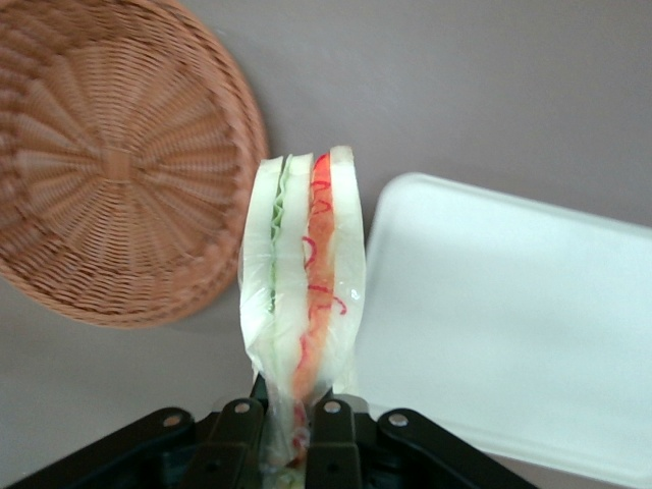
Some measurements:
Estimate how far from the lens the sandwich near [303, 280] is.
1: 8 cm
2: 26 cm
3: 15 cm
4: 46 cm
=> 3
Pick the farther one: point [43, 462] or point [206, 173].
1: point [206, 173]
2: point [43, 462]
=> 2
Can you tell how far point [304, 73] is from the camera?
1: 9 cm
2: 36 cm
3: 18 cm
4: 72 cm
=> 2
